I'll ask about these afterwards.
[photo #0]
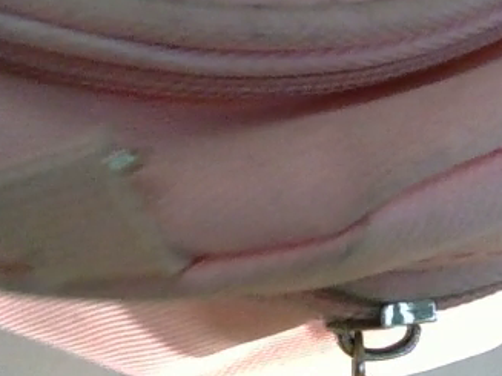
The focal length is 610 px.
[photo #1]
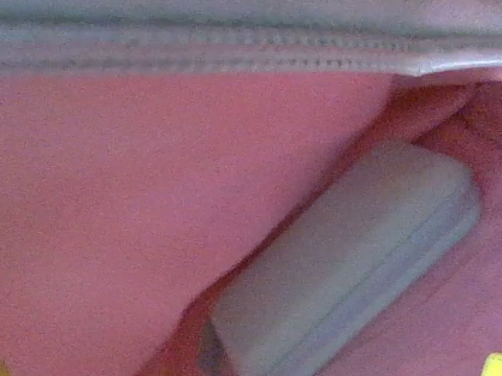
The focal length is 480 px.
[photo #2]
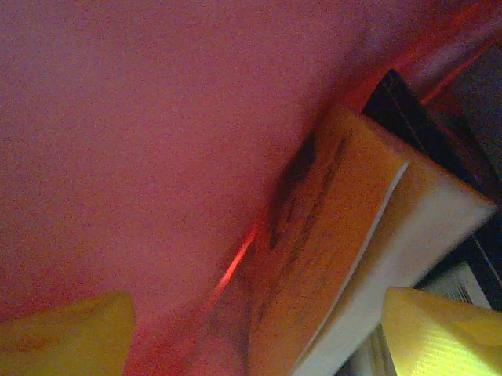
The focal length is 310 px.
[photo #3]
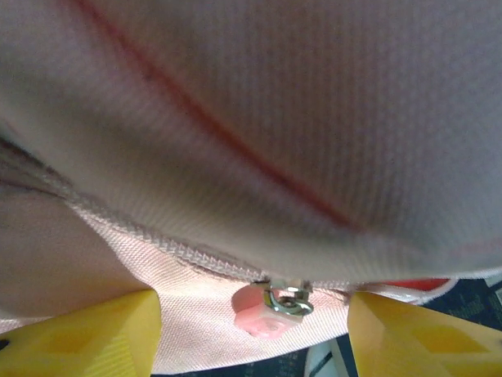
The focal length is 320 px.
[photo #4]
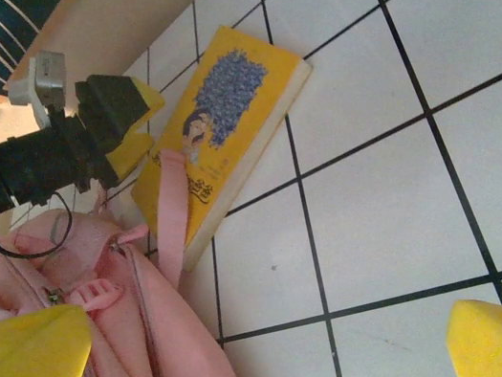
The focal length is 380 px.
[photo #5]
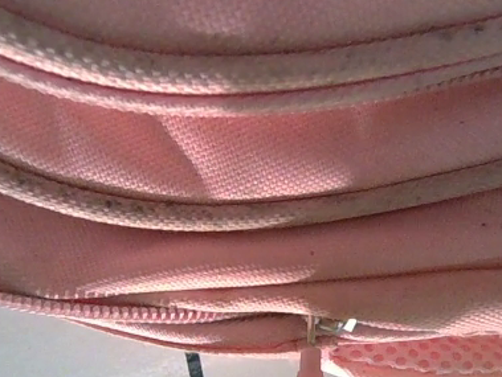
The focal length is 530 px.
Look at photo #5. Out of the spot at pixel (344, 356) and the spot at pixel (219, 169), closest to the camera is the spot at pixel (219, 169).
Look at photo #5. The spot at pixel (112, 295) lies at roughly 100 millimetres from the camera.
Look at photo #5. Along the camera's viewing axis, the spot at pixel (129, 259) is 95 millimetres out.
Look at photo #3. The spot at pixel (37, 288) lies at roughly 85 millimetres from the camera.
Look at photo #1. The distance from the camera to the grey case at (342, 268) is 245 millimetres.
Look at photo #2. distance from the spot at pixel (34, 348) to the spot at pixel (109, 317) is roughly 18 millimetres
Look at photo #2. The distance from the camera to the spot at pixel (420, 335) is 73 millimetres.
